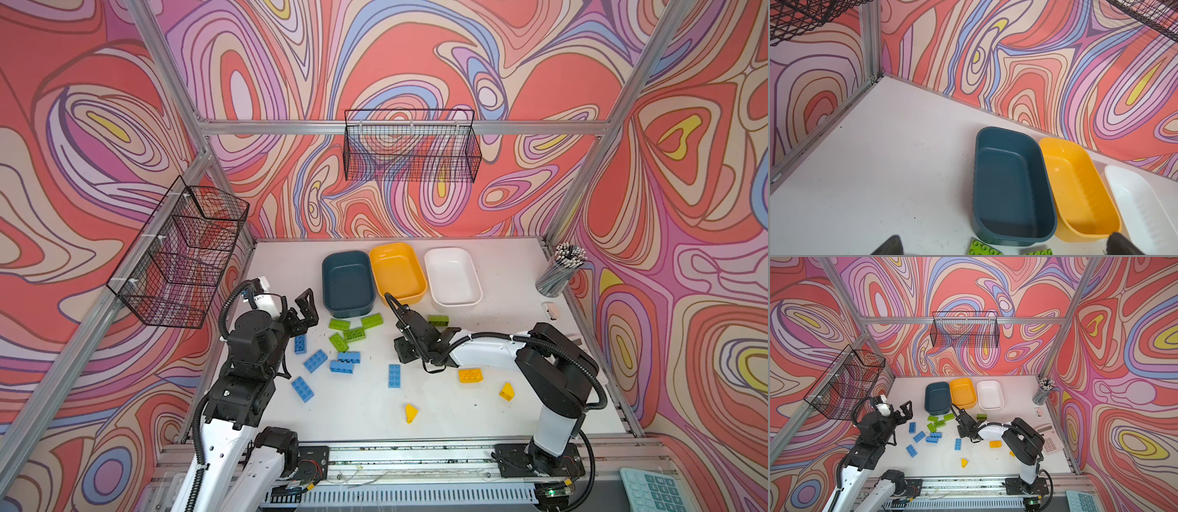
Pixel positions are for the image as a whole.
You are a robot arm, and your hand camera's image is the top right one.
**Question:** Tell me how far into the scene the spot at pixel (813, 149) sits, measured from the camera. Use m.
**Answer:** Its depth is about 0.427 m.

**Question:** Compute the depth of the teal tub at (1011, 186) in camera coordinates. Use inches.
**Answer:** The camera is 18.3 in from the teal tub at (1011, 186).

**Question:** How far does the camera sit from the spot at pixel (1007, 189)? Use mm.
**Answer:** Somewhere near 460 mm.

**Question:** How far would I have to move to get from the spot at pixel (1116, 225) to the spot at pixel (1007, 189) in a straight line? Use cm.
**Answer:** Approximately 24.9 cm.

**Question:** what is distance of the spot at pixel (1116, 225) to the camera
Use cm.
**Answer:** Roughly 40.2 cm from the viewpoint.

